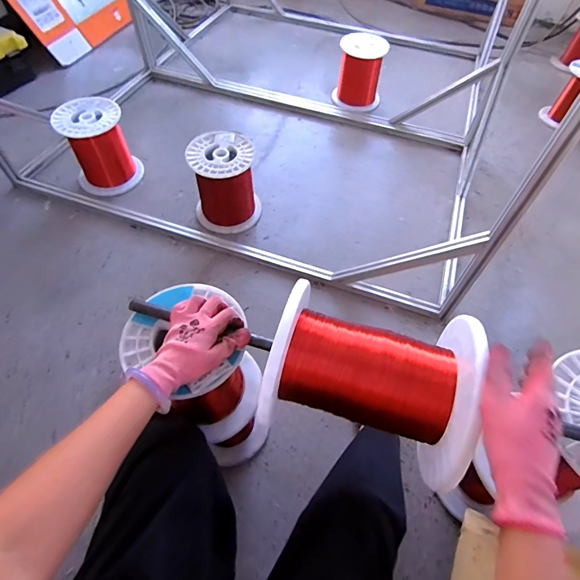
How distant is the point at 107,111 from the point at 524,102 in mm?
1690

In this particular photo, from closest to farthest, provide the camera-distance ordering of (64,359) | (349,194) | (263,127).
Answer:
(64,359), (349,194), (263,127)

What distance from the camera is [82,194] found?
49.73 inches

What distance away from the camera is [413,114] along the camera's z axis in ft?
4.910

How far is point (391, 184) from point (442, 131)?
40.7 cm

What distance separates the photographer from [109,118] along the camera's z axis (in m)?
1.155

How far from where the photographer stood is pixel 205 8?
1.995 m

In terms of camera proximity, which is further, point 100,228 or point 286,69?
point 286,69

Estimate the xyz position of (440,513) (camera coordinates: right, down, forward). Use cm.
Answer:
(31.7, 46.6, 82.0)

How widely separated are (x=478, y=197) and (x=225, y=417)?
1.145 metres

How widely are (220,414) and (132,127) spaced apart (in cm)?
129.3

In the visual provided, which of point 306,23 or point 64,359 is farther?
point 306,23

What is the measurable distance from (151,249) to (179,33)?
1377 millimetres

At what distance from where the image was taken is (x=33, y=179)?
1.292 meters

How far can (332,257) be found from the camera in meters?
1.197

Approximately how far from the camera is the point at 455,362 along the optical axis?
47.0 cm

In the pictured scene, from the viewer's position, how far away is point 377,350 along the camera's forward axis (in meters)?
0.470

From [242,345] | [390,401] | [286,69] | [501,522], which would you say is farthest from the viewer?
[286,69]

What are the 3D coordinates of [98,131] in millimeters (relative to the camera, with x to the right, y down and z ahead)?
(-563, -468, 1124)

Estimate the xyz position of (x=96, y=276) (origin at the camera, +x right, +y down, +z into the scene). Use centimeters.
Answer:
(-54.6, -4.0, 110.1)

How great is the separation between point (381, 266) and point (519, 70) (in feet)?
4.515

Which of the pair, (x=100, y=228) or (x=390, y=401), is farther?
(x=100, y=228)

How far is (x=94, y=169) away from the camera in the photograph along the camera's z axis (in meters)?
1.196
